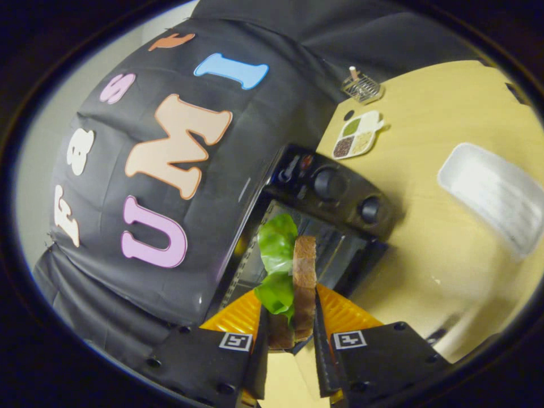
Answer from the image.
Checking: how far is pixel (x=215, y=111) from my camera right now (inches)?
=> It's about 22.1 in away.
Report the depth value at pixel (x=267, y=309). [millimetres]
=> The camera is 93 mm from pixel (x=267, y=309).
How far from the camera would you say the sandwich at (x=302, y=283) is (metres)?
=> That's 0.102 m.
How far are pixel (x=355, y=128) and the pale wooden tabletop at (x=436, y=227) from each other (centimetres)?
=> Estimated: 37.8 cm.
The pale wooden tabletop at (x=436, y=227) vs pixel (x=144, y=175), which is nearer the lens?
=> I'd say the pale wooden tabletop at (x=436, y=227).
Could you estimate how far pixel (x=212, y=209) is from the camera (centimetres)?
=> Maybe 62.6 cm.
